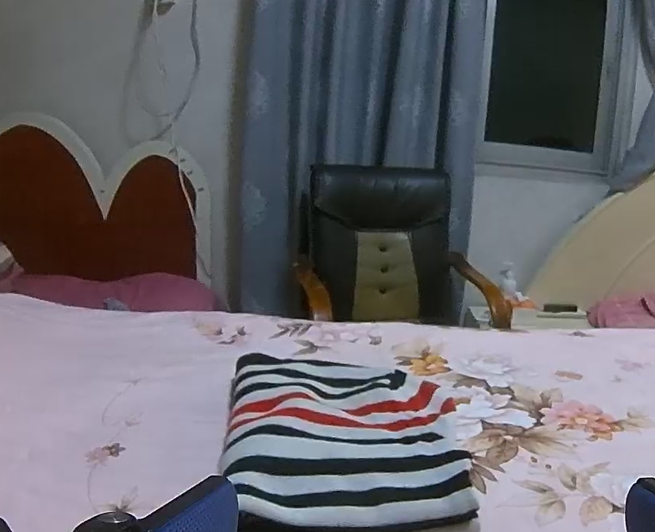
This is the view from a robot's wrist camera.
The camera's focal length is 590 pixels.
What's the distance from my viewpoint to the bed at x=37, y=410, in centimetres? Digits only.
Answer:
61.6
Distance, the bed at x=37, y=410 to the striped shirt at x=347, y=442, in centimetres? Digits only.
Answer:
37.1
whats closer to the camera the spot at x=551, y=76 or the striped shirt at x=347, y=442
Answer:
striped shirt at x=347, y=442
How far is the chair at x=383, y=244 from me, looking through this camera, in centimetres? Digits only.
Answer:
187.0
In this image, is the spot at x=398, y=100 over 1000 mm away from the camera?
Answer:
Yep
